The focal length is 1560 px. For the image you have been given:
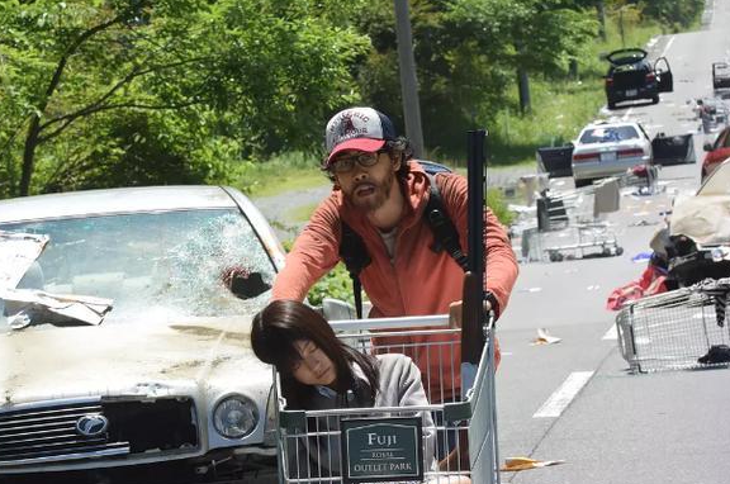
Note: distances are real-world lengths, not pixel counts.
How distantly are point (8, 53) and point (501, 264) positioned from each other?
9.60 m

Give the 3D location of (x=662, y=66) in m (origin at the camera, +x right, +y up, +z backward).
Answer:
(13.88, 8.20, -73.02)

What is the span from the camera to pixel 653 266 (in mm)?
17517

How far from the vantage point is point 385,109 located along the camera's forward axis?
178 feet

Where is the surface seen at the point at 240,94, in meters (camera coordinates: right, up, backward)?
(-1.30, 1.54, -16.27)

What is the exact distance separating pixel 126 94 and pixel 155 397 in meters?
11.7

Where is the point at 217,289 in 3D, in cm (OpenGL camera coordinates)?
(-68, -22, -722)

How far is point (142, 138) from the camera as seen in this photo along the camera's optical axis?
17.6 metres

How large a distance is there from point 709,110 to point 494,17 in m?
8.24

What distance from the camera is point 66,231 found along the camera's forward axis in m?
7.45

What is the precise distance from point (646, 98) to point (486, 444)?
5638 centimetres

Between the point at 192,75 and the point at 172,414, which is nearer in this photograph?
the point at 172,414

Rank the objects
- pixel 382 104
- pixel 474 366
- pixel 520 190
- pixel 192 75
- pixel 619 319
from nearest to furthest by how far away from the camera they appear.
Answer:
1. pixel 474 366
2. pixel 619 319
3. pixel 192 75
4. pixel 520 190
5. pixel 382 104

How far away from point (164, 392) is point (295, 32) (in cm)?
1078

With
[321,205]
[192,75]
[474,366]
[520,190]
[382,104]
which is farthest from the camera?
[382,104]

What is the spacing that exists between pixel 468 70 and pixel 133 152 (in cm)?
3800

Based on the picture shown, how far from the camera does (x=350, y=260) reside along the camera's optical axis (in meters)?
5.27

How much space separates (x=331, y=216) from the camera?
17.2 ft

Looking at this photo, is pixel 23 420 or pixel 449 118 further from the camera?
pixel 449 118

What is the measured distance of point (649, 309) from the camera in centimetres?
1186

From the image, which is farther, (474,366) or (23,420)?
(23,420)

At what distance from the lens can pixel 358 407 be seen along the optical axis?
4.68 metres

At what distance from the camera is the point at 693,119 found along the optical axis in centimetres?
5891
